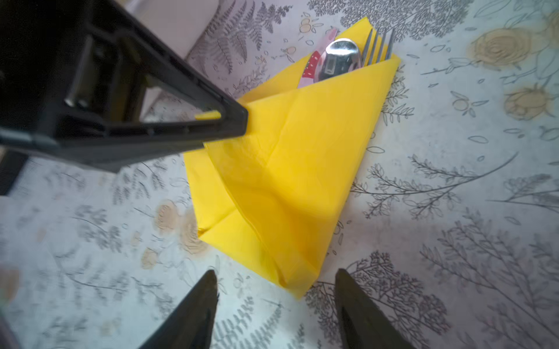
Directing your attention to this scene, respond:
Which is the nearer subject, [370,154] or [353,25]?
[370,154]

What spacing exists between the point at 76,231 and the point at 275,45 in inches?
11.72

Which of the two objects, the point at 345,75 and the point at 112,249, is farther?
the point at 112,249

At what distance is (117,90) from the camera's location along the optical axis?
8.8cm

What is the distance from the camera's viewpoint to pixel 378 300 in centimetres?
11.4

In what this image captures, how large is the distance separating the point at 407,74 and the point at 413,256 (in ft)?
0.383

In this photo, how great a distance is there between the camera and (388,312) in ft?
0.365

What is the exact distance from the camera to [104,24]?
8.2 centimetres

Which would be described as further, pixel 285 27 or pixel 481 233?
pixel 285 27

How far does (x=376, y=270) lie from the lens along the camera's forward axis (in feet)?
0.389

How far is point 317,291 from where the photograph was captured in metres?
0.126

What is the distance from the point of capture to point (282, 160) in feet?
0.396

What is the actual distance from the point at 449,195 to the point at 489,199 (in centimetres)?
1.7

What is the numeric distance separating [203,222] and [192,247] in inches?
0.89

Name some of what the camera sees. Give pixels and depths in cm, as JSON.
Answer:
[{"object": "desk", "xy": [453, 241], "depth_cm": 11.0}, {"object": "paper napkin", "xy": [287, 169], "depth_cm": 12.1}]

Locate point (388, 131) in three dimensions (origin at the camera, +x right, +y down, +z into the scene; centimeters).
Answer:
(7.8, -2.5, 13.6)

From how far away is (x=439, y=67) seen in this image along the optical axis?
0.136 metres

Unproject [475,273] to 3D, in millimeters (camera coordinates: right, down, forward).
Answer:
(105, 51, 103)
